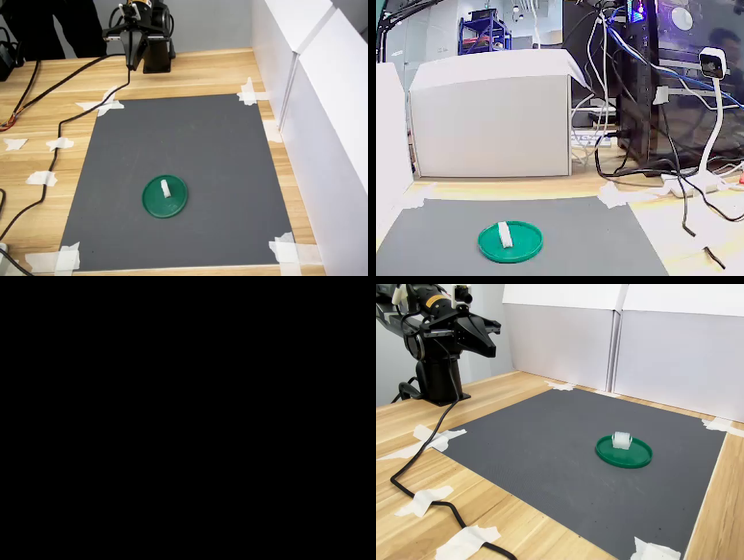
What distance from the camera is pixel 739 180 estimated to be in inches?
16.70

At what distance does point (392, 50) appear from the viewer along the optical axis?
2.97 m

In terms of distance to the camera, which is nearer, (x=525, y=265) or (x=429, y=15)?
(x=525, y=265)

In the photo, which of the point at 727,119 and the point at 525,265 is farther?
the point at 727,119

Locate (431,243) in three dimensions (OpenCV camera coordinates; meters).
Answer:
(-0.180, 0.144, 0.300)

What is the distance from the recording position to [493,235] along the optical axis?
0.33 m

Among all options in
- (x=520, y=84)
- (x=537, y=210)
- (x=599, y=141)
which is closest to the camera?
(x=537, y=210)

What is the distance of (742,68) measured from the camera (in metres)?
0.45

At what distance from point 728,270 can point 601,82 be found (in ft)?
1.64

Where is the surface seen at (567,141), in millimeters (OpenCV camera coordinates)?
(14, 5, 506)

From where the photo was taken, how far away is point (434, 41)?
404.7 centimetres

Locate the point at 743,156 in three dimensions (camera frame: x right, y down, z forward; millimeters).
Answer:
(445, 42, 515)

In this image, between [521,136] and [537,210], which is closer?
[537,210]

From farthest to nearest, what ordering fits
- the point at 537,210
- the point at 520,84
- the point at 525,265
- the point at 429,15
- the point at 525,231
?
the point at 429,15
the point at 520,84
the point at 537,210
the point at 525,231
the point at 525,265

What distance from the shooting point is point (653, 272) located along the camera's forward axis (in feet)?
0.81

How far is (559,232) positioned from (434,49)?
4.73m

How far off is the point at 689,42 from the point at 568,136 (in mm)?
304

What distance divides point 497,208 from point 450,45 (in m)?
4.51

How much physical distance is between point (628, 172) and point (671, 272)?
0.27 m

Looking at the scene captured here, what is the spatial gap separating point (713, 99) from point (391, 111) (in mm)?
643

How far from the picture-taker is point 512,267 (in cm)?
27.3

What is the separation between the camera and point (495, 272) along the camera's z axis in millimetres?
261

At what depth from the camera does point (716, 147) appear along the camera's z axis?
1.654 feet
